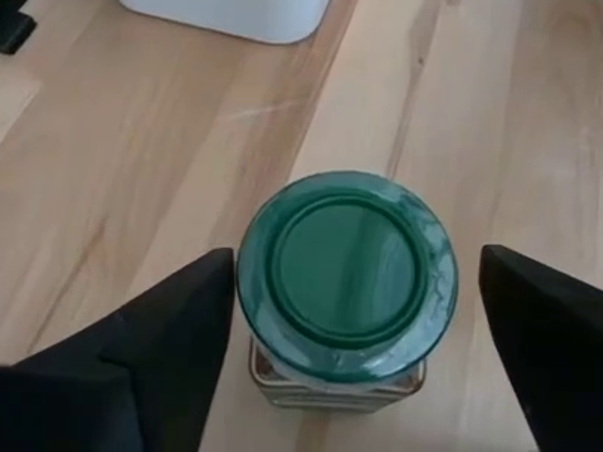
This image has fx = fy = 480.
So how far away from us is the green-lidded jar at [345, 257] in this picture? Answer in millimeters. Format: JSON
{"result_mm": 93}
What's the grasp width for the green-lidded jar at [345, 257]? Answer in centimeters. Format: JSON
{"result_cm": 4.1}
